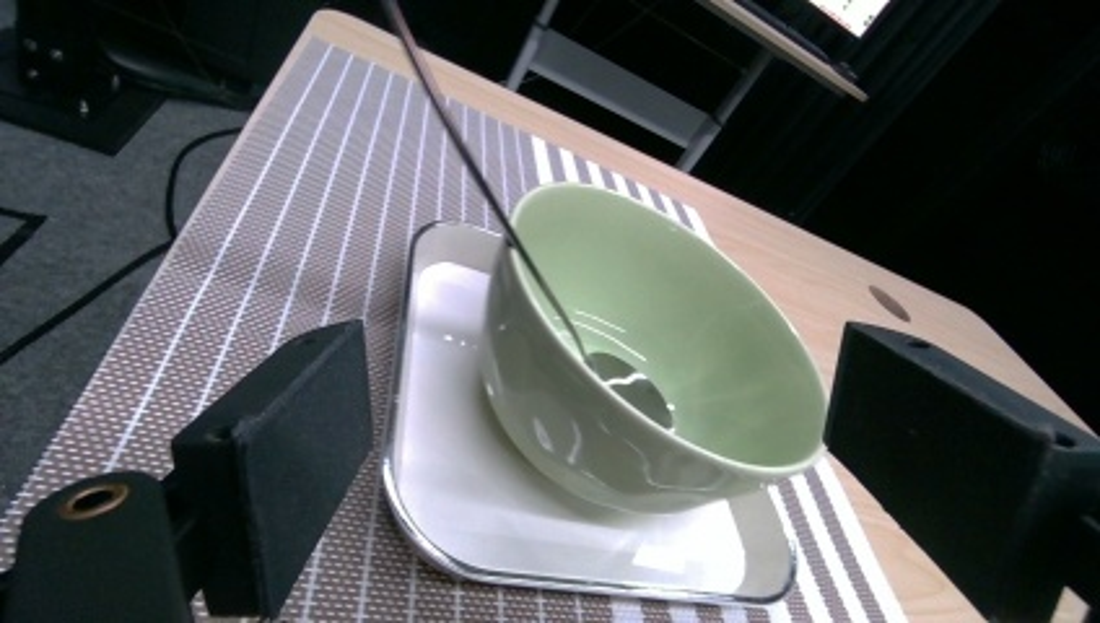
The green bowl @ (665, 310) has a width of 10.7 centimetres.
From the lens, the white plate @ (491, 523) is about 17.3 centimetres away.
The segment joining the green bowl @ (665, 310) and the white plate @ (491, 523) has a length of 11.4 centimetres.
